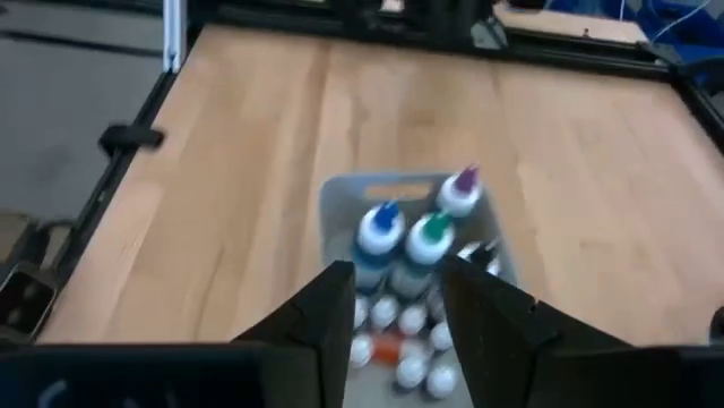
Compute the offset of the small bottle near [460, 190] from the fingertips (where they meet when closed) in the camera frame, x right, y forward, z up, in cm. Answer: (6.1, 16.3, 3.0)
